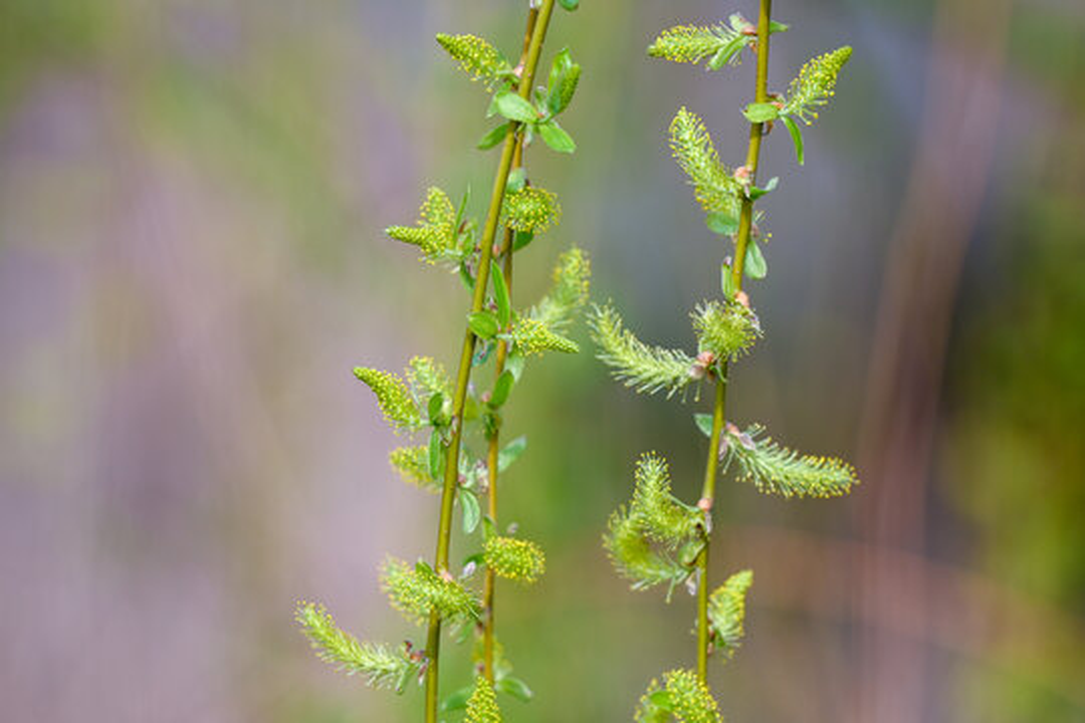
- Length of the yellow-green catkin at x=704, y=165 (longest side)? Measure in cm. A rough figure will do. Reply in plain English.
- The actual length of the yellow-green catkin at x=704, y=165 is close to 2 cm.
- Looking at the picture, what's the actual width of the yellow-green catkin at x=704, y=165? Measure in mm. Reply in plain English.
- The real-world width of the yellow-green catkin at x=704, y=165 is close to 7 mm.
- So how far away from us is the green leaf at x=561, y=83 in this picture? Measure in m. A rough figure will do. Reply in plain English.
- The green leaf at x=561, y=83 appears at a camera distance of 0.30 m.
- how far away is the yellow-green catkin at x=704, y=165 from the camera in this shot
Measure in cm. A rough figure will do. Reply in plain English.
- Measured from the camera, the yellow-green catkin at x=704, y=165 is 29 cm away.
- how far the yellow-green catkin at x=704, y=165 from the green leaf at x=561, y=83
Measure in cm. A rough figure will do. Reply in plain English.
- The distance from the yellow-green catkin at x=704, y=165 to the green leaf at x=561, y=83 is 3 cm.
